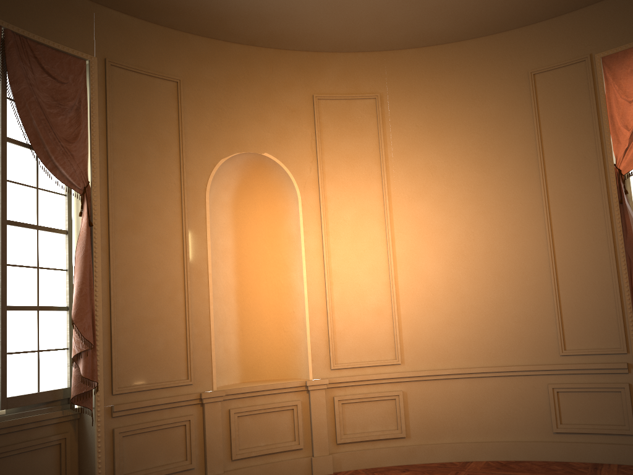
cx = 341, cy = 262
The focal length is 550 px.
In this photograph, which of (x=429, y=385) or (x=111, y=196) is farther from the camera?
(x=429, y=385)

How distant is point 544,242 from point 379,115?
2107mm

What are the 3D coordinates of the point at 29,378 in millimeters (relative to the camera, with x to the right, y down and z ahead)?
(-2291, 845, 4019)

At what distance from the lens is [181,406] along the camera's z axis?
4.74 m

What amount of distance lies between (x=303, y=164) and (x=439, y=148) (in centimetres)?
142

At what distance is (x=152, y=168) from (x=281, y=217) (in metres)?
1.41

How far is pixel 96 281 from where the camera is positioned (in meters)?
4.37

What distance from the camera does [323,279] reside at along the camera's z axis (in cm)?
548

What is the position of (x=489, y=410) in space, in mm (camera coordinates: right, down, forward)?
(1444, 1438, 5348)

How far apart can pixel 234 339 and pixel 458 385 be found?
89.7 inches

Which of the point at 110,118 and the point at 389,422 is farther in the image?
the point at 389,422

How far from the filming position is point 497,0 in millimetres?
5064

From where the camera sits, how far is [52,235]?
171 inches

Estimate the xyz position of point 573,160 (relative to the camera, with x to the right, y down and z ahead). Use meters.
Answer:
(2.22, -0.98, 5.24)

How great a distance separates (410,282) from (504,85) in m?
2.22

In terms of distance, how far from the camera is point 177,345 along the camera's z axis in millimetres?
4793

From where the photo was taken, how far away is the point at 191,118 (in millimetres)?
5148

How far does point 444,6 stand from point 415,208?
1.91 meters

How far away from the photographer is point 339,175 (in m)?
5.65

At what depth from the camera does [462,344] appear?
5.46 metres
